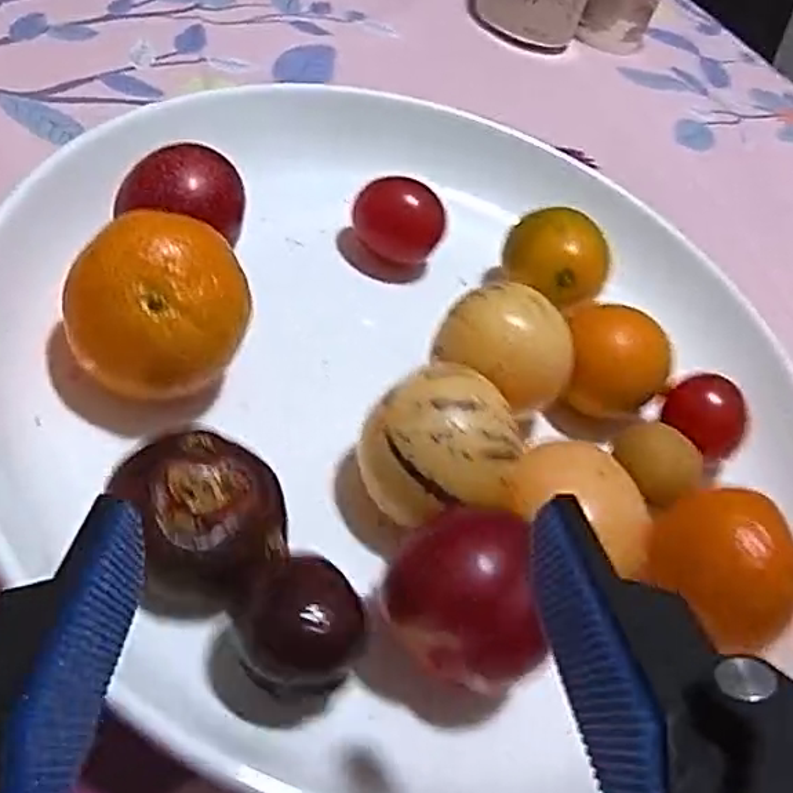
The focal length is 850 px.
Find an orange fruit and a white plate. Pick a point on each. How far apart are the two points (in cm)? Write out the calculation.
Orange fruit: at (157, 301), depth ≈ 19.4 cm
White plate: at (396, 761), depth ≈ 16.2 cm
Difference in the image plane ≈ 11.2 cm
Depth difference = 19.4 - 16.2 = 3.2 cm
Total distance = sqrt(difference in the image plane^2 + depth difference^2) = sqrt(11.2^2 + 3.2^2) = 11.6 cm
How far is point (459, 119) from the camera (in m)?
0.314
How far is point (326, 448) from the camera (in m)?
0.225
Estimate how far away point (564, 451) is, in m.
0.204
